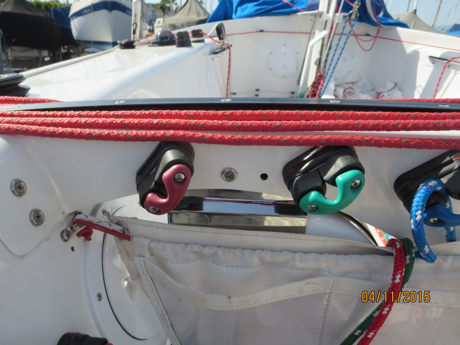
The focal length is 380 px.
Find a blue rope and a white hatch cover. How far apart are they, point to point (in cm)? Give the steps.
Blue rope: pixel (340, 53), depth ≈ 185.5 cm
White hatch cover: pixel (283, 60), depth ≈ 194.6 cm
Gap across the image ≈ 26.8 cm
Depth gap = 194.6 - 185.5 = 9.1 cm
Total distance = sqrt(gap across the image^2 + depth gap^2) = sqrt(26.8^2 + 9.1^2) = 28.3 cm
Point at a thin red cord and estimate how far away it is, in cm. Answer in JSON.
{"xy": [229, 61], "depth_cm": 175.6}
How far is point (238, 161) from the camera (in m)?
0.672
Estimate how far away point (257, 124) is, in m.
0.647
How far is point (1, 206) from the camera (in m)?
0.642
